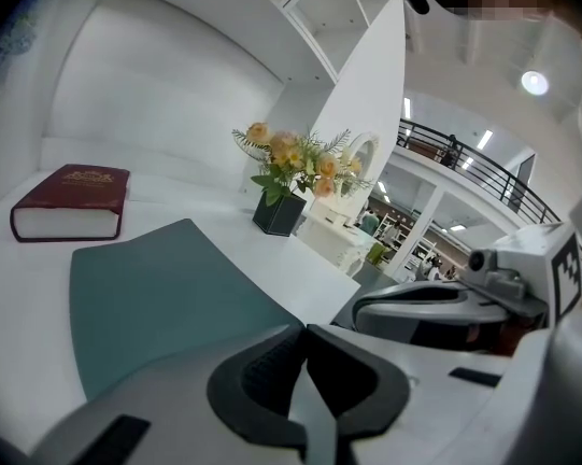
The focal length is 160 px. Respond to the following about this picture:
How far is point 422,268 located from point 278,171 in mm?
3618

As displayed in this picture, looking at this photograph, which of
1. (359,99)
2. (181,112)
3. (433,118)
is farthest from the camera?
(433,118)

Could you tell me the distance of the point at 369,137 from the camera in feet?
3.842

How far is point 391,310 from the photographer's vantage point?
0.281ft

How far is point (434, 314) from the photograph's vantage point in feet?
0.224

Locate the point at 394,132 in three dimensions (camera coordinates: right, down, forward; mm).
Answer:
(1208, -1219, 1581)

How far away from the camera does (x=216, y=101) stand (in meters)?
0.442

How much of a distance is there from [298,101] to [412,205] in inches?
176.51

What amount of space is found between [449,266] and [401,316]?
5426 millimetres

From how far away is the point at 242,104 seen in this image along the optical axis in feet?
1.653

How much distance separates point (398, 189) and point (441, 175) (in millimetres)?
1205

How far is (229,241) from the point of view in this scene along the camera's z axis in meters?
0.310

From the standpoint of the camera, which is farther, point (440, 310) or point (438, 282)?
point (438, 282)

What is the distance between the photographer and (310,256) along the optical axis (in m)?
0.426

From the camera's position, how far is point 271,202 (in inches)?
13.46

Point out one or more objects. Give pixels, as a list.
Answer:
- balcony rail (474, 157)

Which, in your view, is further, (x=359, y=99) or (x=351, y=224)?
(x=351, y=224)

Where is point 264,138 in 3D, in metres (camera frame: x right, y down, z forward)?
(-0.044, -0.151, 0.242)
